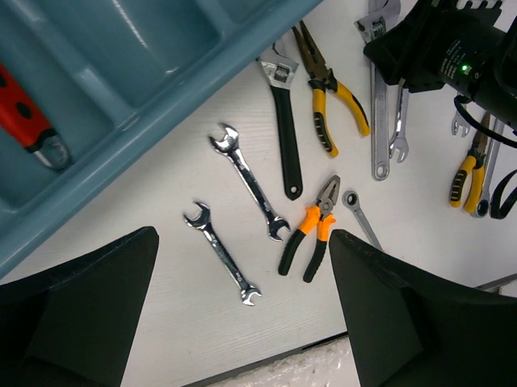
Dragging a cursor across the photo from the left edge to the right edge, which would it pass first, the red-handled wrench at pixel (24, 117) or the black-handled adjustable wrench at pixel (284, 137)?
the red-handled wrench
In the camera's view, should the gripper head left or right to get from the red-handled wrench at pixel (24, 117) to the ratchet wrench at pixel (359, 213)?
right
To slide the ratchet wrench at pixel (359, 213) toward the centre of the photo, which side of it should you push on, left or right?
right
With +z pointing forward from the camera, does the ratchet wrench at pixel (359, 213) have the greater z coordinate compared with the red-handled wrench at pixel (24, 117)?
yes
